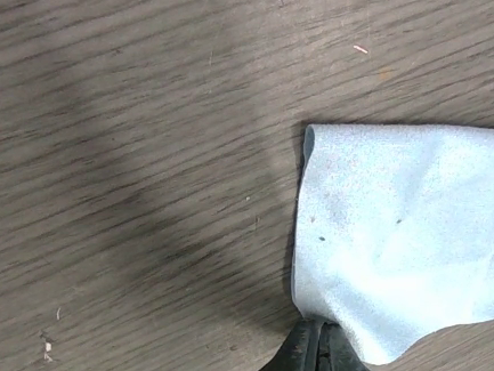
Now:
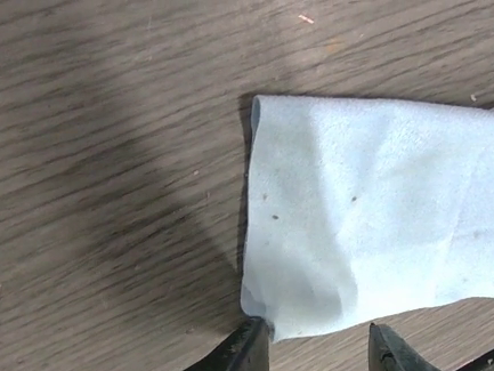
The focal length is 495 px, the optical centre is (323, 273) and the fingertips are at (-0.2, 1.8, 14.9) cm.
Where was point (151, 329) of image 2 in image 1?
[197, 346]
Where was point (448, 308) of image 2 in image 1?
[484, 324]
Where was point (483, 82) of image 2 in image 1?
out of view
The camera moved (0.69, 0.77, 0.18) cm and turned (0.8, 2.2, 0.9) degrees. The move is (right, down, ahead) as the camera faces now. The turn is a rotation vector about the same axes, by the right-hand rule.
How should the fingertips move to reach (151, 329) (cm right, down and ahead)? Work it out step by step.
Same point in image 1: (197, 346)
Lens distortion: small
Without the rotation = (197, 346) rotated by (-0.8, -2.2, -0.9) degrees = (177, 356)
Shift in y = 356 - 329 = 27 px
Pixels from centre = 356 - 273 = 83 px
Depth = (focal length * move down - pixels from centre * move ahead) / shift = (495 * 0.77 - 83 * 0.18) / 27 = (381.15 - 14.94) / 27 = 366.21 / 27 = 13.6 cm
Right of the camera = (x - centre x) * depth / focal length = (151 - 323) * 13.6 / 495 = -4.7 cm
Down from the camera = (y - centre y) * depth / focal length = (329 - 273) * 13.6 / 495 = 1.5 cm
From the fingertips = (right, down, depth) - fingertips = (-4.7, 1.5, 13.6) - (-0.2, 1.8, 14.9) = (-4.5, -0.3, -1.3) cm
Would the fingertips close on that exact spot? maybe
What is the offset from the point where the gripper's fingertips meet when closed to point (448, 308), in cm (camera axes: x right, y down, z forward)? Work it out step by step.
Same point in image 1: (484, 324)
Lens distortion: small
Without the rotation = (484, 324) rotated by (-0.8, -2.2, -0.9) degrees = (464, 328)
Shift in y = 328 - 308 = 20 px
Pixels from centre = 328 - 273 = 55 px
Depth = (focal length * move down - pixels from centre * move ahead) / shift = (495 * 0.77 - 55 * 0.18) / 20 = (381.15 - 9.9) / 20 = 371.25 / 20 = 18.6 cm
Right of the camera = (x - centre x) * depth / focal length = (448 - 323) * 18.6 / 495 = 4.7 cm
Down from the camera = (y - centre y) * depth / focal length = (308 - 273) * 18.6 / 495 = 1.3 cm
From the fingertips = (right, down, depth) - fingertips = (4.7, 1.3, 18.6) - (-0.2, 1.8, 14.9) = (4.9, -0.5, 3.7) cm
Would the fingertips close on that exact spot? no
